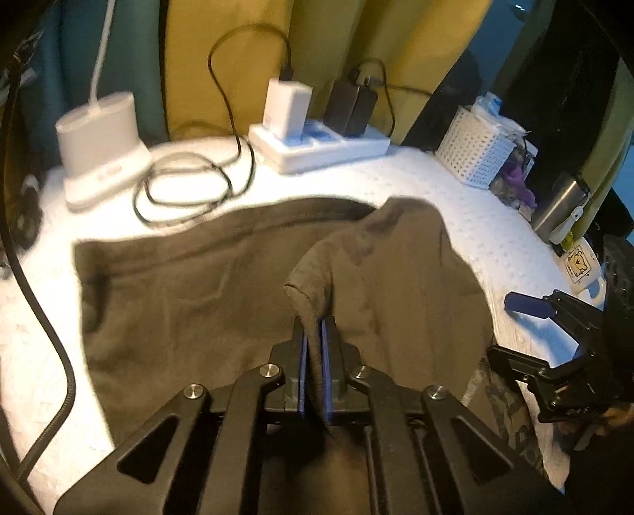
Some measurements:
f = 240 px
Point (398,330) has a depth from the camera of 135 millimetres.
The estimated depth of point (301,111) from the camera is 208 millimetres.
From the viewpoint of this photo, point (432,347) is 130 millimetres away.
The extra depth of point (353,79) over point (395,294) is 70 millimetres.
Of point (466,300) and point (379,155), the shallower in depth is point (466,300).
